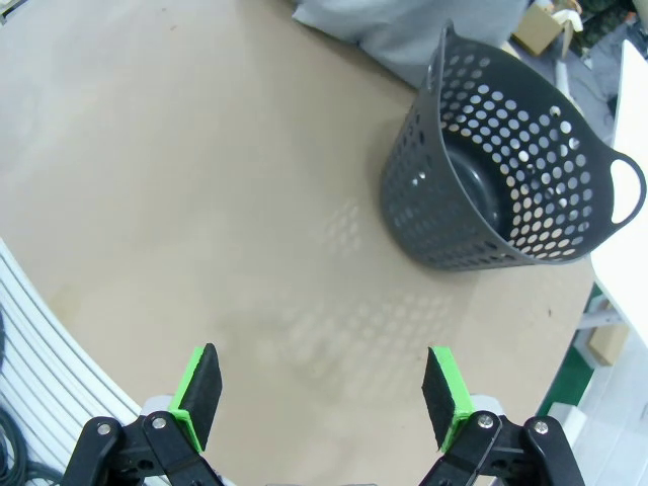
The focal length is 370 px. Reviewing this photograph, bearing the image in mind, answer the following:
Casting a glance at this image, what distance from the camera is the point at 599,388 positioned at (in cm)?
124.0

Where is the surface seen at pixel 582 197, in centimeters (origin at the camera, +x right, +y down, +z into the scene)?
(29.2, -6.0, 34.1)

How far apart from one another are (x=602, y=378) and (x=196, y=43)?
1.89 metres

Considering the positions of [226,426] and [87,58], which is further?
[87,58]

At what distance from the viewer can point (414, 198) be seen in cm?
35.1

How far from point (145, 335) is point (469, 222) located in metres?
0.36

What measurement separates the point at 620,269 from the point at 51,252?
0.95m

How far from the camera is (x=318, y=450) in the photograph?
0.39 metres

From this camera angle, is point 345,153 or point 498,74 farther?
point 345,153

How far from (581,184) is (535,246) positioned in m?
0.09

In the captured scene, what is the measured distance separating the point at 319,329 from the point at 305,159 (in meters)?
0.21

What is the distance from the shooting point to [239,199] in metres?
0.43

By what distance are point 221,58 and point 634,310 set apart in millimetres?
884

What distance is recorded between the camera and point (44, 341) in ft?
1.13

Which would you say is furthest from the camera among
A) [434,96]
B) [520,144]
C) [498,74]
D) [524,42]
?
[524,42]

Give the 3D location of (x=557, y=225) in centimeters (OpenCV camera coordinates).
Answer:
(27.3, -3.0, 37.0)

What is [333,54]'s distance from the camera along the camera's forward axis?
51.3 centimetres

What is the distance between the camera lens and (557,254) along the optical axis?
333 millimetres

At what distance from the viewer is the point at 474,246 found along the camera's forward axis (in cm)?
31.5

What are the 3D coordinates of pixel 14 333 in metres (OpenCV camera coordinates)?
(-0.391, 0.104, 0.335)

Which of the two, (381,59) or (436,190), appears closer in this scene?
(436,190)

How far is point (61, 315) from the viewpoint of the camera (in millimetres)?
357

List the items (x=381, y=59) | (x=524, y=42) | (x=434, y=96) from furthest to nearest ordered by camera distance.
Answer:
1. (x=524, y=42)
2. (x=381, y=59)
3. (x=434, y=96)
